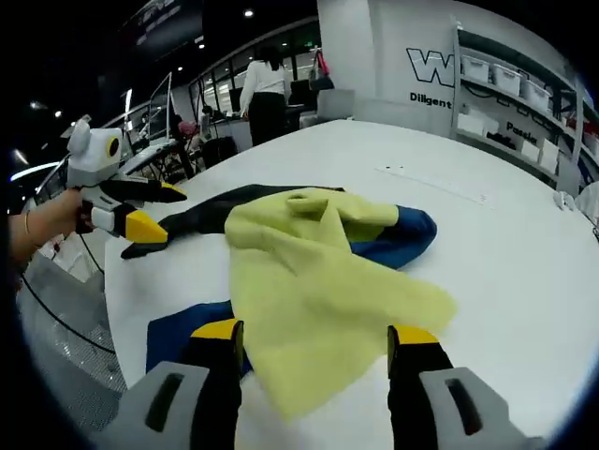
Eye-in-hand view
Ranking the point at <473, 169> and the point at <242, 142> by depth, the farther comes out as the point at <242, 142>.
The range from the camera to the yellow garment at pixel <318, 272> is 14 cm.
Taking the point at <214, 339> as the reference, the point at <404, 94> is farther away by 167 cm.
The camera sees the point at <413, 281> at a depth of 13 cm.
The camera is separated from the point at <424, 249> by 19 cm.
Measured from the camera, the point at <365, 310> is 13 cm away.
